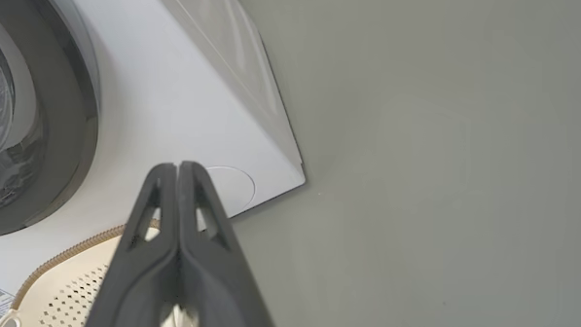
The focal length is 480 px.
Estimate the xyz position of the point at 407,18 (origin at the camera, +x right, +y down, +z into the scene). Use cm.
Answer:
(16.3, -20.9, 72.5)

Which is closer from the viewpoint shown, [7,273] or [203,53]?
[203,53]

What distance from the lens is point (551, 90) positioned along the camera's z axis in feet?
1.842

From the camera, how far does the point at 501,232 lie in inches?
19.88

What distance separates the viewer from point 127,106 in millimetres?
472

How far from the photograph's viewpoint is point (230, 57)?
21.71 inches

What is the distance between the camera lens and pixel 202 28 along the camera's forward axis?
1.617 feet

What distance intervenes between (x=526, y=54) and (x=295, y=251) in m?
0.337

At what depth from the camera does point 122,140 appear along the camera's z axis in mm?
507

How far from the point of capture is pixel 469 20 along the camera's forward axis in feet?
2.186

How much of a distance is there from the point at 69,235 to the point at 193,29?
34.3 centimetres

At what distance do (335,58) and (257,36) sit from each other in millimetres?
152

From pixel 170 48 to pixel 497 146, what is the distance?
0.345 metres

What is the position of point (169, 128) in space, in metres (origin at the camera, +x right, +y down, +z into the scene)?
(-0.128, -0.036, 0.506)

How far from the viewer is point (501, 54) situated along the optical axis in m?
0.616

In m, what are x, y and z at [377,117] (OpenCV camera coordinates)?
(0.104, -0.060, 0.648)

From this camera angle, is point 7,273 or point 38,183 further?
point 7,273

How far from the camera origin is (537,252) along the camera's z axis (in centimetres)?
48.3

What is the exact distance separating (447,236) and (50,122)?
1.303ft

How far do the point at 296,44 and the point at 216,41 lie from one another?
0.305 metres

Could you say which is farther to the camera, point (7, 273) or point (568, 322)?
point (7, 273)
